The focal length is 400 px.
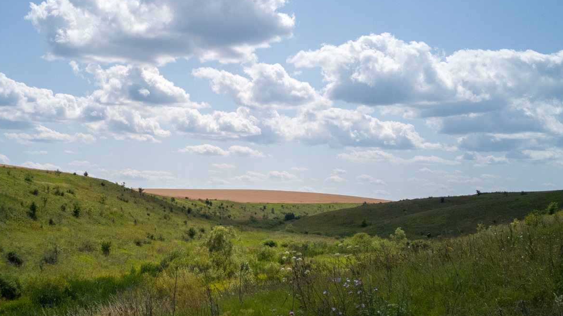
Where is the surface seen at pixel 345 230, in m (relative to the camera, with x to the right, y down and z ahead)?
(10.50, 12.68, 72.29)

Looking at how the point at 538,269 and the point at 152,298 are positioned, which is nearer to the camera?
the point at 538,269

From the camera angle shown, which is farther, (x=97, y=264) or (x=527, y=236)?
(x=97, y=264)

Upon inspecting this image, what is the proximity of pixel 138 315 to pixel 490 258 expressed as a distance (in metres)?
7.19

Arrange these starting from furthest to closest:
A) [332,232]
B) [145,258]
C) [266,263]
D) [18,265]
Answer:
1. [332,232]
2. [145,258]
3. [18,265]
4. [266,263]

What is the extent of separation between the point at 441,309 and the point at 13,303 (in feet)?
58.5

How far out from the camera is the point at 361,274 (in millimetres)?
9000

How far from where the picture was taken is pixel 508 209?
59500 mm

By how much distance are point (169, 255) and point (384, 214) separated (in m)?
63.0

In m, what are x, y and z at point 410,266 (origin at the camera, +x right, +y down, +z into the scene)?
(2.71, 2.35, 9.22)

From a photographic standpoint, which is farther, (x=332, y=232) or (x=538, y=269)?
(x=332, y=232)

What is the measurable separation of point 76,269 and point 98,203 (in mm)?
29647

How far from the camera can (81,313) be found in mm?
10637

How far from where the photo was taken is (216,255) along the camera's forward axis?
64.0 feet

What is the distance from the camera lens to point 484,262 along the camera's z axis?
850cm

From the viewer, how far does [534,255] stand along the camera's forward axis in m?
8.37

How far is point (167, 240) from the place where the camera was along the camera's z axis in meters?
43.2

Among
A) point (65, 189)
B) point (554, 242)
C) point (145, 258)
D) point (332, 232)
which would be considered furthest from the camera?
point (332, 232)

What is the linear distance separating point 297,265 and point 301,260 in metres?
1.66

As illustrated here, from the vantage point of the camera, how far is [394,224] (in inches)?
2622

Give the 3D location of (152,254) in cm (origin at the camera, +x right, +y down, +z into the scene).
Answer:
(-1114, 819, 3311)

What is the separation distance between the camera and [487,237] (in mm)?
11723

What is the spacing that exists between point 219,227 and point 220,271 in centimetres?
601
